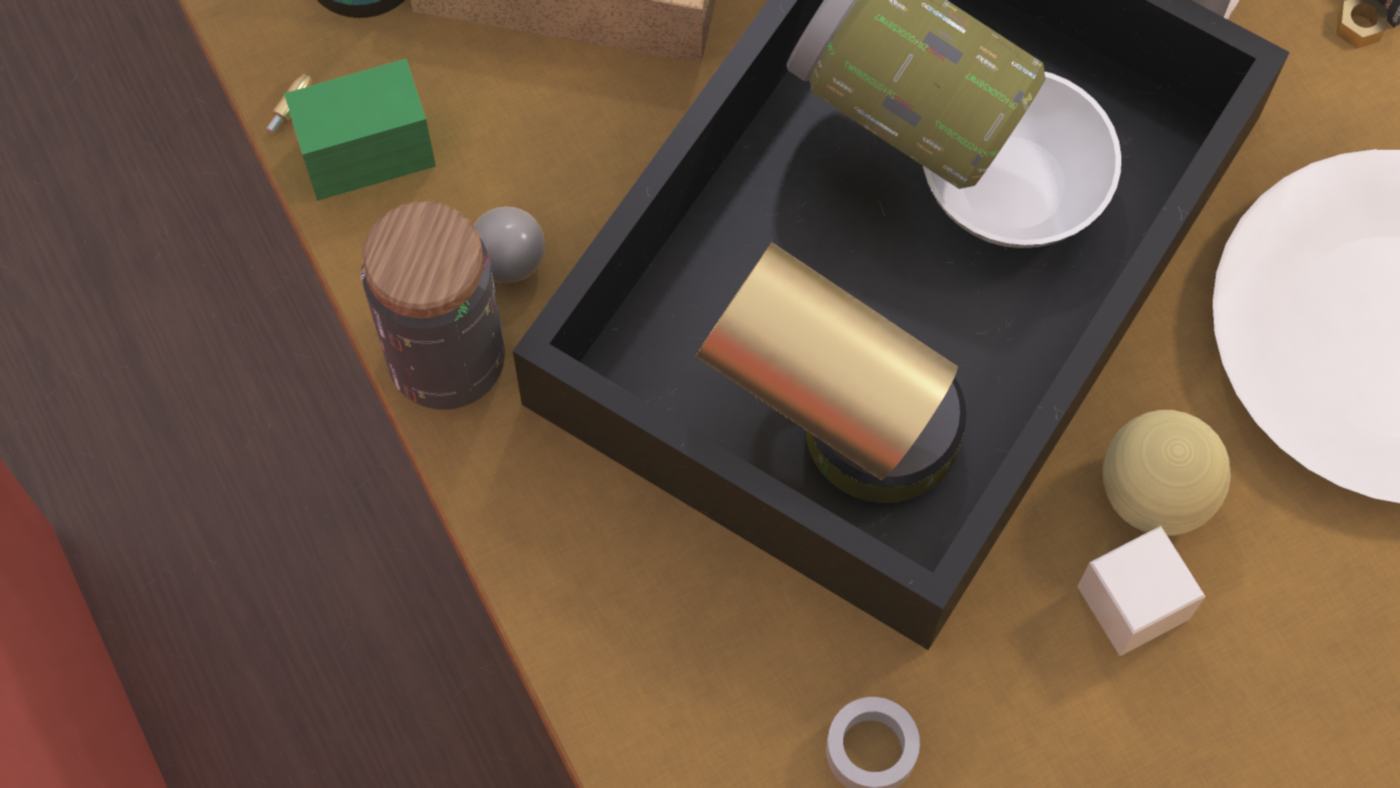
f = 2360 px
**Which is farther from the spot the photo was taken from, the ball at (511, 243) or pixel (188, 125)?**
pixel (188, 125)

**Depth reading at the jar at (920, 79)?**
about 124 centimetres

**What's the camera depth reading for the nut at (1357, 32)?**
about 138 centimetres

**Tell me the distance from the viewpoint to pixel (1209, 98).**
about 136 centimetres

**Depth to pixel (1245, 329), please.**
about 130 centimetres

**Quick one: depth of pixel (1233, 215)?**
about 135 centimetres

**please estimate depth for pixel (908, 191)**
about 135 centimetres

